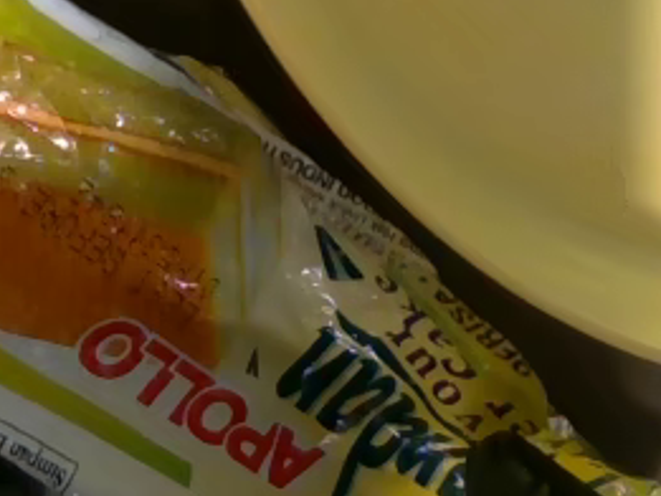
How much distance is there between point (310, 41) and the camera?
0.278 ft

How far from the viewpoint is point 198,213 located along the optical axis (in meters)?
0.083

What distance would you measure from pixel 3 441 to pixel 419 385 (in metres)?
0.043

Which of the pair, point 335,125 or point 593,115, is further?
point 593,115

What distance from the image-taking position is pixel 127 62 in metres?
0.080

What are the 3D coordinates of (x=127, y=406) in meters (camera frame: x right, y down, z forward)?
(-0.021, 0.016, 0.082)

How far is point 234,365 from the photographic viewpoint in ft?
0.281

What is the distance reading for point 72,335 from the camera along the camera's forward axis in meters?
0.081

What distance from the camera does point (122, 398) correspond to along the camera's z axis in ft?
0.270

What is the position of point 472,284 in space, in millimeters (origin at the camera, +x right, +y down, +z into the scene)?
(18, 5, 110)

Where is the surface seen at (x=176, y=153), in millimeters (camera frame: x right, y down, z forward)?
(-16, -10, 82)

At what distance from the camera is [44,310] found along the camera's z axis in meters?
0.080

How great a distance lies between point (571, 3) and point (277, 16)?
4.2 cm

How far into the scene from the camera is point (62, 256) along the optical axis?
0.262 ft

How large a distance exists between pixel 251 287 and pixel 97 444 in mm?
22

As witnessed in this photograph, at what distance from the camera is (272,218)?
0.279 ft

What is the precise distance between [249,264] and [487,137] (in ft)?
0.114

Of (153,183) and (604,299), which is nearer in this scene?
(153,183)

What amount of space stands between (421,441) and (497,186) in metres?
0.031

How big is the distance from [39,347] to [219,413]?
19 millimetres
